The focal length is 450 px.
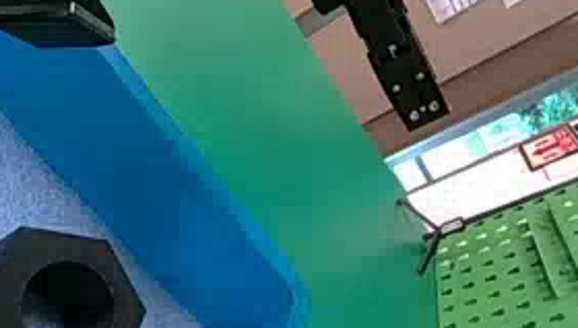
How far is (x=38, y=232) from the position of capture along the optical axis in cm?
24.0

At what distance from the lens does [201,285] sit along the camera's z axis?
347 millimetres

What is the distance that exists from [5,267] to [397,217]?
0.871 m

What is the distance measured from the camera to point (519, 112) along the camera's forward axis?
126.40 inches

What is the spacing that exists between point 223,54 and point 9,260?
1.579 feet

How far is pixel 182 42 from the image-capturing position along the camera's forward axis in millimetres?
575

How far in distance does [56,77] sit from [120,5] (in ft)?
0.771

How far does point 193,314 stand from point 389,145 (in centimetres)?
232.9

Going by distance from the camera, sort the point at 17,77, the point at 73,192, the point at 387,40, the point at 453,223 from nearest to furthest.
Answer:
1. the point at 387,40
2. the point at 17,77
3. the point at 73,192
4. the point at 453,223

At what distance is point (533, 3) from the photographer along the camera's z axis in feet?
6.828

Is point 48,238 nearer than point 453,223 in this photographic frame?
Yes

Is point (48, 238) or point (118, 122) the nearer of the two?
point (48, 238)

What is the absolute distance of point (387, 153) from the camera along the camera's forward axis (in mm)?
2604

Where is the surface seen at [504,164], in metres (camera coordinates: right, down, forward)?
(0.709, -0.001, 1.416)

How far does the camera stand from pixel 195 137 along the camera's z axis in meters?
0.500

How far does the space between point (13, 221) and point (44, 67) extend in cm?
9.9

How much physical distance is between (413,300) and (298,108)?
1.398ft

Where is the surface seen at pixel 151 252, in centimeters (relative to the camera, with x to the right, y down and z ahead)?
(-10.3, 6.7, 34.0)

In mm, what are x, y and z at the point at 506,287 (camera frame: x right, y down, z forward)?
(441, 250, 855)

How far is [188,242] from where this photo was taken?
1.085 ft

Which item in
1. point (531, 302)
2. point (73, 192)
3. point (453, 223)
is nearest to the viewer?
point (73, 192)

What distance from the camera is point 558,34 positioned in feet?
6.921
